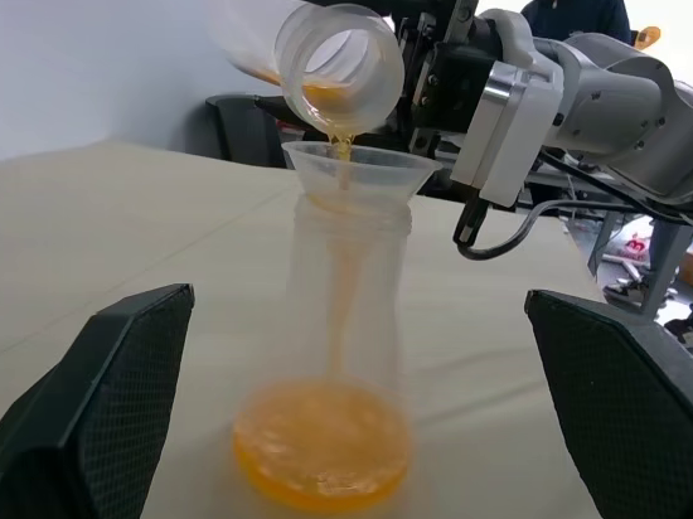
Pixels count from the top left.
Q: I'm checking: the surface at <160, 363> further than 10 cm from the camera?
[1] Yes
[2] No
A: [2]
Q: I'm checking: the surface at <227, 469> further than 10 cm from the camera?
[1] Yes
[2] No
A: [1]
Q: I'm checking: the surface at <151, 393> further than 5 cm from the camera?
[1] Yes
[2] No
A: [1]
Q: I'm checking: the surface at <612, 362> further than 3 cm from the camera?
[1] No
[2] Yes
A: [2]
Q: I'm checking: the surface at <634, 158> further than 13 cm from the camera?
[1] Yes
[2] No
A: [1]
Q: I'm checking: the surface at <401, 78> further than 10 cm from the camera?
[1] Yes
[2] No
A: [1]
